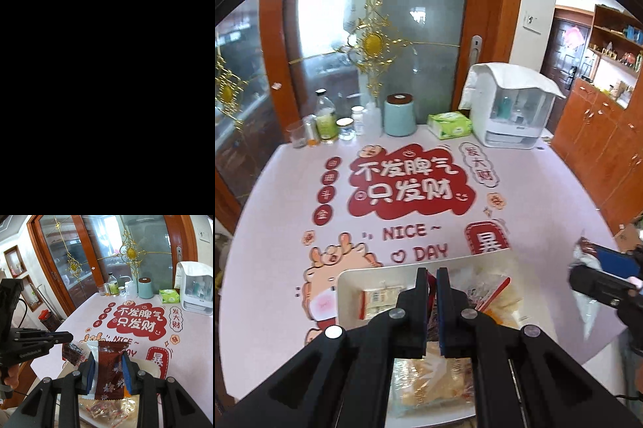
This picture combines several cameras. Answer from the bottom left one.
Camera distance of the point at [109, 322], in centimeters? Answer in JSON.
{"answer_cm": 58.0}
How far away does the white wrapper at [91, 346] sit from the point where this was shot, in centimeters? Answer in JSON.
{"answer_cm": 11.0}
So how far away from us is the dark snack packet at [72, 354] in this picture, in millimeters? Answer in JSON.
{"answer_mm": 188}
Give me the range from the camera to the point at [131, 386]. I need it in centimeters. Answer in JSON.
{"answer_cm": 6.2}
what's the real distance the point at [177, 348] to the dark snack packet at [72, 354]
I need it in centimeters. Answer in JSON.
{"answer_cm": 40.2}
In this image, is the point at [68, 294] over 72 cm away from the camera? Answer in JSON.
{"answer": true}
